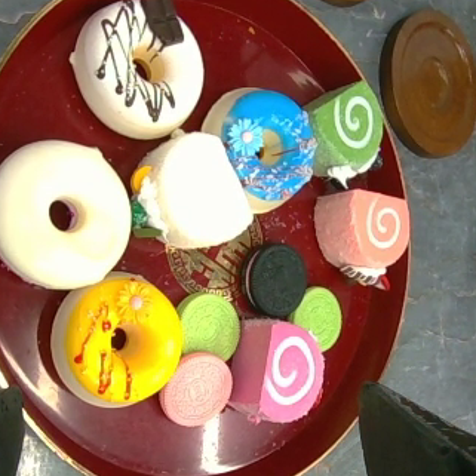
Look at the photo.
Scanning the gripper right-to-left across the camera view, does it line up with the pastries after or before crossing where it is now?
Answer: after
Which way should the pastries slide to reach the farther side edge of the photo, left or right?
Answer: right
Is a left pan the correct fix for the plate seen at (22, 95) being off-centre?
Answer: yes
